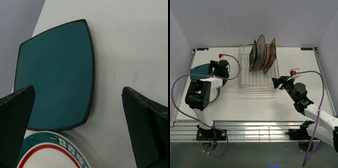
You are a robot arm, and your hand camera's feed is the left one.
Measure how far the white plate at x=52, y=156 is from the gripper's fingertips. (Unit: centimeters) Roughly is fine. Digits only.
16
